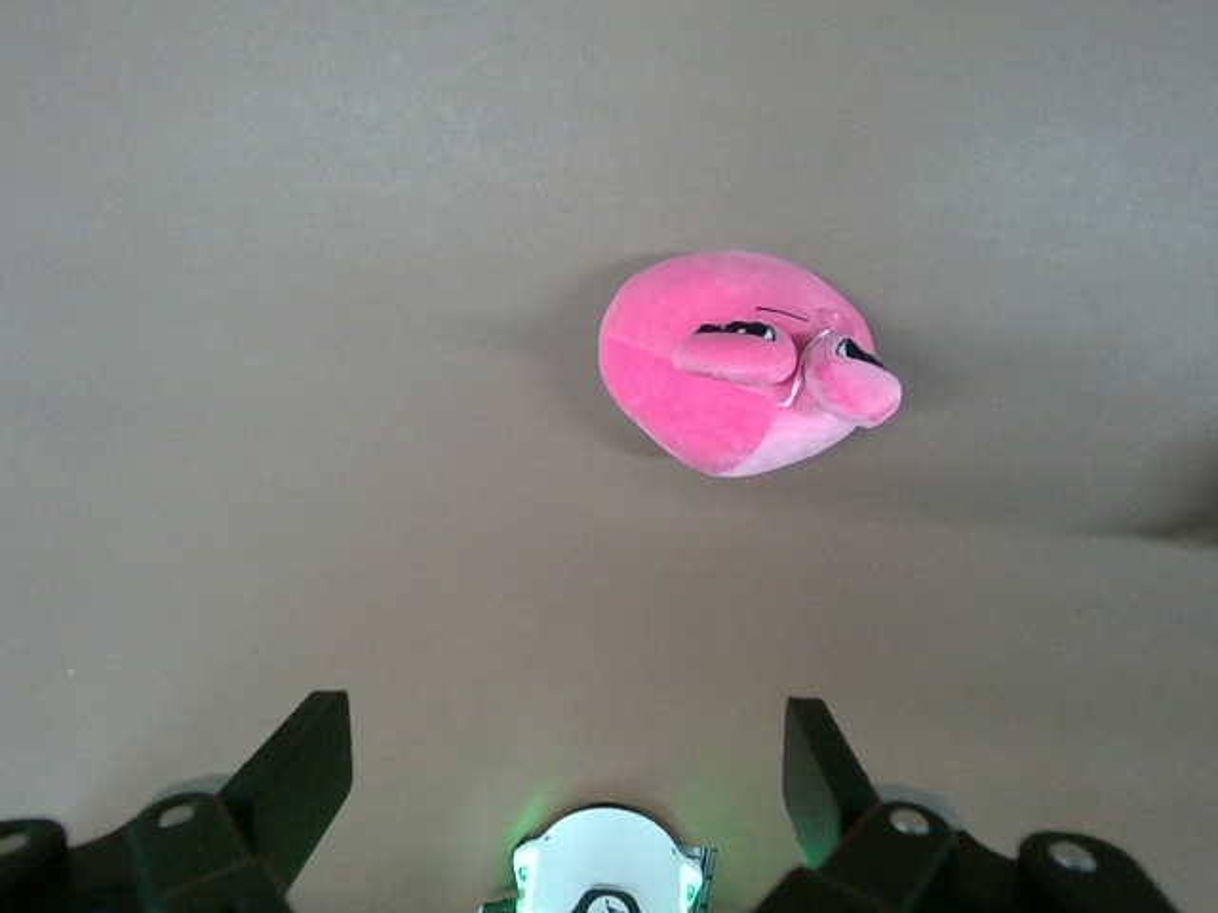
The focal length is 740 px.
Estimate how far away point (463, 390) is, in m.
0.57
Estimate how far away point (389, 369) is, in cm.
56.8
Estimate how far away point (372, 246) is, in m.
0.54
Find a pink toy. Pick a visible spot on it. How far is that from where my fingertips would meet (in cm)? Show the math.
Where the fingertips would meet: pixel (568, 743), depth ≈ 16.4 cm
Pink toy: pixel (733, 352), depth ≈ 37.7 cm
Ahead = object depth - fingertip depth = 37.7 - 16.4 = 21.3 cm
Right of the fingertips ≈ 7.1 cm
Down from the fingertips ≈ -11.9 cm
Distance = sqrt(ahead^2 + right^2 + down^2) = sqrt(21.3^2 + 7.1^2 + (-11.9)^2) = 25.4 cm
